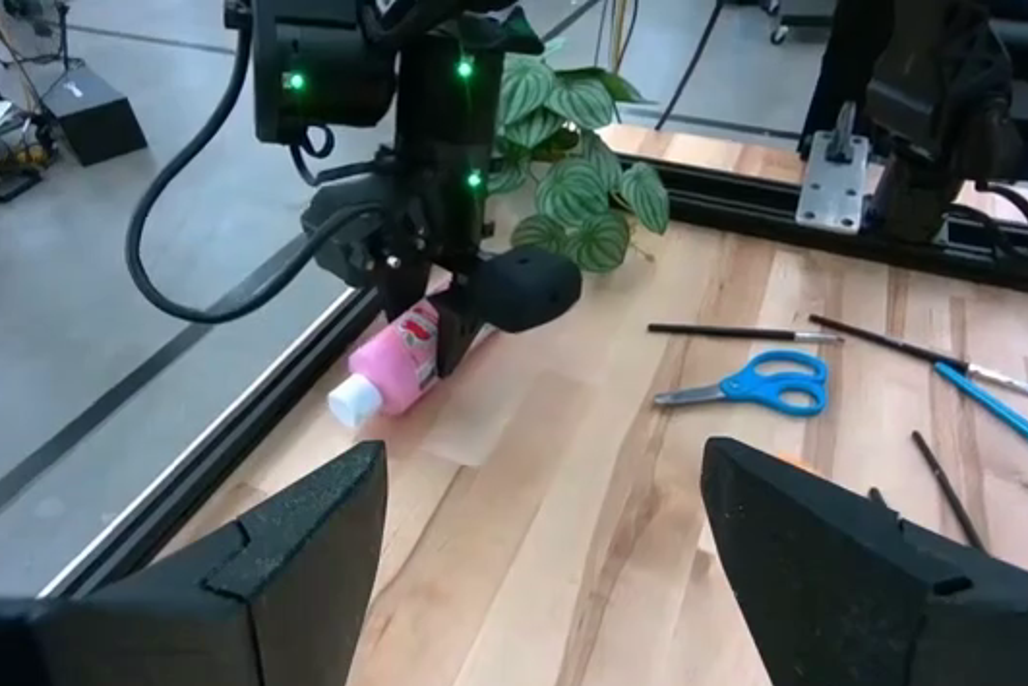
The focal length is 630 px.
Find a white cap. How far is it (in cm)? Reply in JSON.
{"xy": [357, 398], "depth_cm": 38.8}
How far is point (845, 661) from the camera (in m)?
0.071
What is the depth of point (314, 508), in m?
0.077
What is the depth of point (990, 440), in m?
0.386
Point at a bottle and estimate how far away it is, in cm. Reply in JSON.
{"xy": [392, 365], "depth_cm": 39.1}
